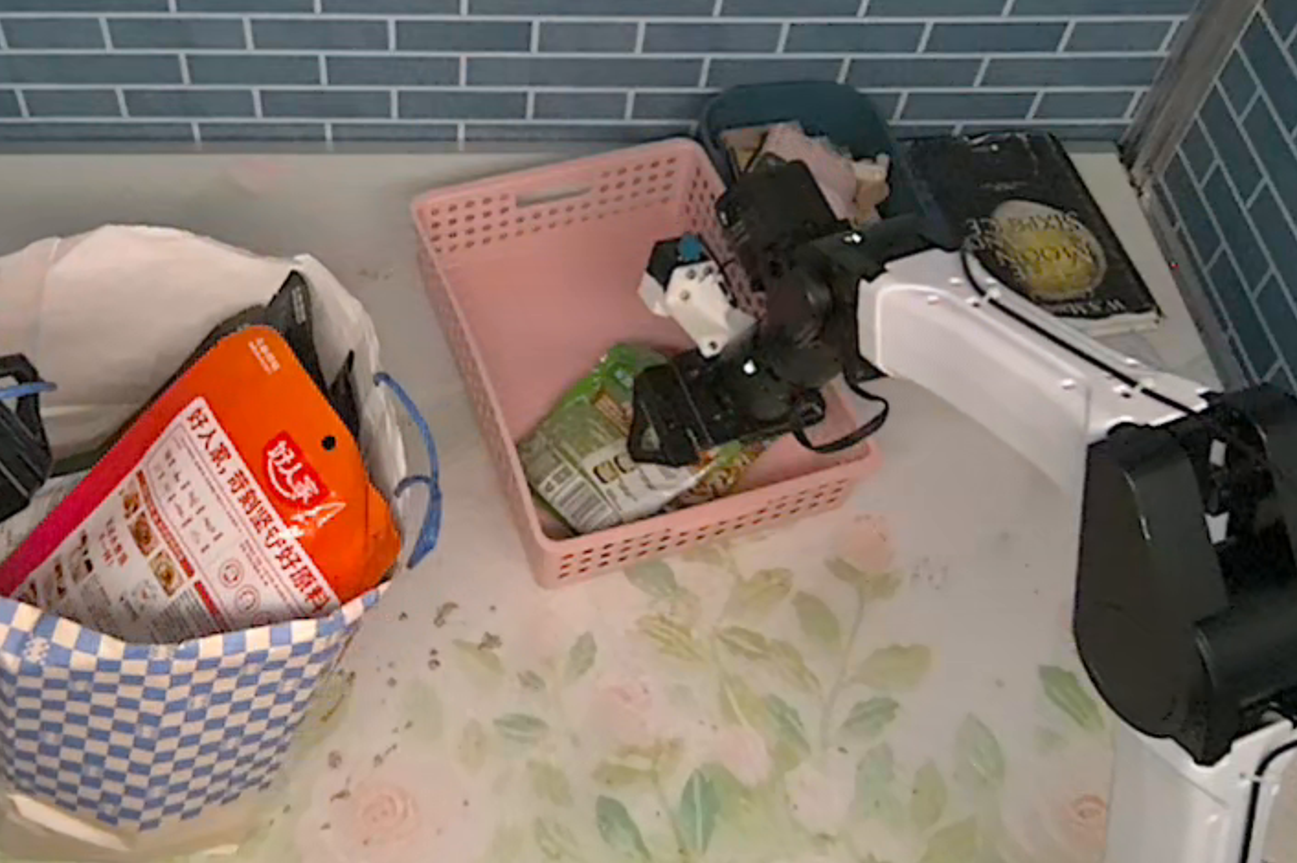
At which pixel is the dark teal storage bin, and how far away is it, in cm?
(833, 107), 120.3 cm
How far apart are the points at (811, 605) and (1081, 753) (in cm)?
19.3
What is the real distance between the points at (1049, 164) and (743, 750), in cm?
62.7
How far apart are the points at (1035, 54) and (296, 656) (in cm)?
87.9
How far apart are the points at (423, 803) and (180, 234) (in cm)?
39.5
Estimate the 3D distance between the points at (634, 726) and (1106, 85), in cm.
74.1
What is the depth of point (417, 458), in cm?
74.7
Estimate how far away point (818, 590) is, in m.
0.964
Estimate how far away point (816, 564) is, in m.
0.975
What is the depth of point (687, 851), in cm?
84.7
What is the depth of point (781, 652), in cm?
93.5
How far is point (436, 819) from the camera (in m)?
0.855
